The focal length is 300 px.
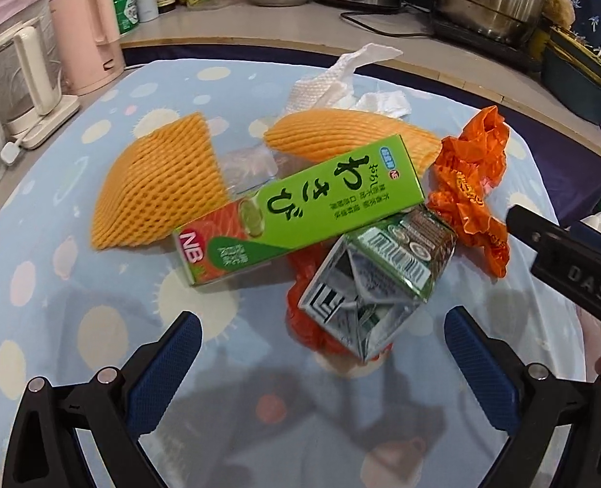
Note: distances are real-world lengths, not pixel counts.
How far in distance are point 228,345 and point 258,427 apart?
5.6 cm

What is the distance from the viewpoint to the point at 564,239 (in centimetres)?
9.2

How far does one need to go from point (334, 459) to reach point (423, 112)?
38.3 cm

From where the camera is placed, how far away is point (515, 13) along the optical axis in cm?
35.7

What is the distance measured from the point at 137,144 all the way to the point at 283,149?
0.375 ft

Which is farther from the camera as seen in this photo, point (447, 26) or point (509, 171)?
point (447, 26)

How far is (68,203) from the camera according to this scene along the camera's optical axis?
24.0cm

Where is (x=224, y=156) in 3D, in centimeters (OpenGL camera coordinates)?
(-6.6, 7.5, -24.5)

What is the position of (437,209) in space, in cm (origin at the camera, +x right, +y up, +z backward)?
(11.1, 2.7, -22.2)

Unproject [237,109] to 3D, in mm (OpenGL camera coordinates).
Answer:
(-77, 159, -324)

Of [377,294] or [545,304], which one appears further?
[545,304]

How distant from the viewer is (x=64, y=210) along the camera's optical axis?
234 millimetres

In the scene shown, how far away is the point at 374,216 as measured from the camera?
0.497 feet

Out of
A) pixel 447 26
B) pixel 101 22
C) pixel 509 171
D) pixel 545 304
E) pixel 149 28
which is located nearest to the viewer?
pixel 545 304

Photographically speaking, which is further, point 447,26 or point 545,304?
point 447,26

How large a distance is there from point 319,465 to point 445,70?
51.8 centimetres

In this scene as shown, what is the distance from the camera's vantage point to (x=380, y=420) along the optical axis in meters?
0.158

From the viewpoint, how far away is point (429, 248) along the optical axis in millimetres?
137

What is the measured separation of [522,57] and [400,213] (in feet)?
2.072

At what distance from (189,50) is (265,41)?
0.165 meters

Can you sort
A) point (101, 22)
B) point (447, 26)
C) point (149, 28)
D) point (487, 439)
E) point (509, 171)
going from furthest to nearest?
point (149, 28)
point (447, 26)
point (101, 22)
point (509, 171)
point (487, 439)

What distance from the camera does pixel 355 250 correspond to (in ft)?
0.380

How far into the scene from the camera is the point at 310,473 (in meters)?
0.139
